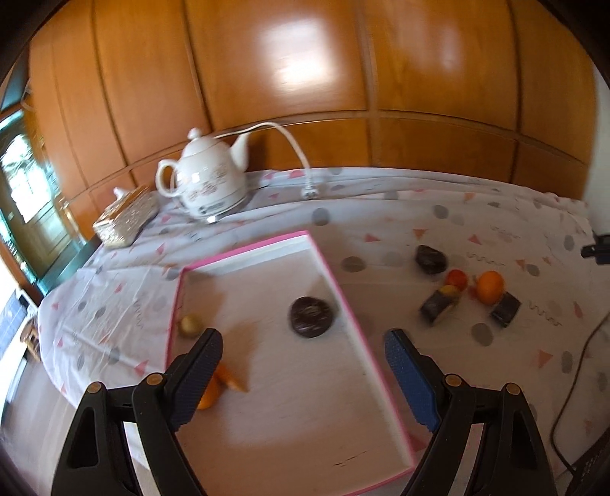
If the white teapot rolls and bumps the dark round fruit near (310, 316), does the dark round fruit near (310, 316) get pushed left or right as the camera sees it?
right
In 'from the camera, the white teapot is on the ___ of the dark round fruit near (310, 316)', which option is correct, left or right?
left
